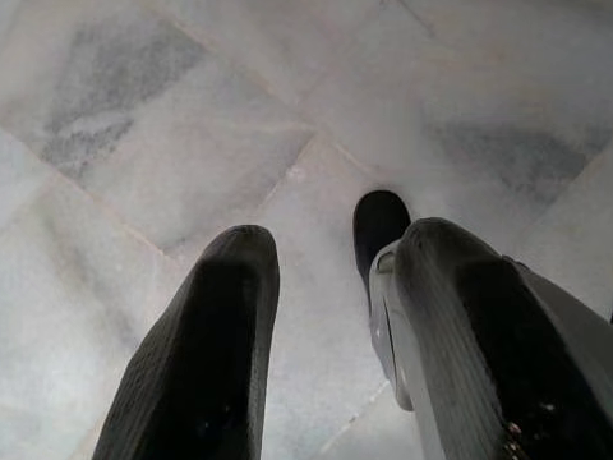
The camera is separated from the spot at pixel (130, 304) by 679 mm.
The distance between the lens and the spot at pixel (572, 164) is 624 mm.
From the lens, the spot at pixel (10, 115) is about 687 mm away.
The z-distance from the camera to the spot at pixel (136, 22) is 669 mm.
From where the picture was taken, the spot at pixel (37, 217) is about 688 mm away.
Seen from the camera, the spot at pixel (27, 398) lies at a depth of 700 mm.
Along the camera's viewing axis, the spot at pixel (580, 219) is 623 mm out.
